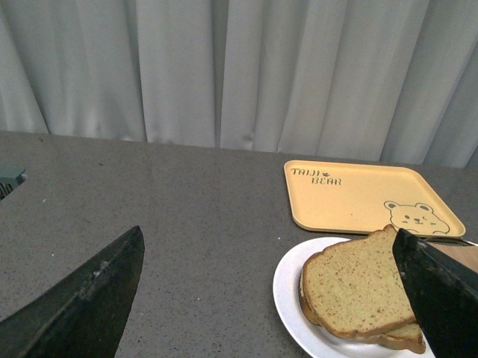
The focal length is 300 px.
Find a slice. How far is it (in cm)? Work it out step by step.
Location: (354, 292)
Edge pixels: (342, 242), (376, 336)
Apparent size = √((376 − 342)² + (336 − 242)²) = 100 px
Actual size ≈ 11.5 cm
Distance from the camera = focal length × actual size ÷ apparent size = 300 × 11.5 ÷ 100 = 34.5 cm
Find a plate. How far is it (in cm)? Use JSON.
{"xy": [316, 341], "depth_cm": 33.2}
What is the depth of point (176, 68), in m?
0.648
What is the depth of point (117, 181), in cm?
60.9
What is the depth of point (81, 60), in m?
0.664
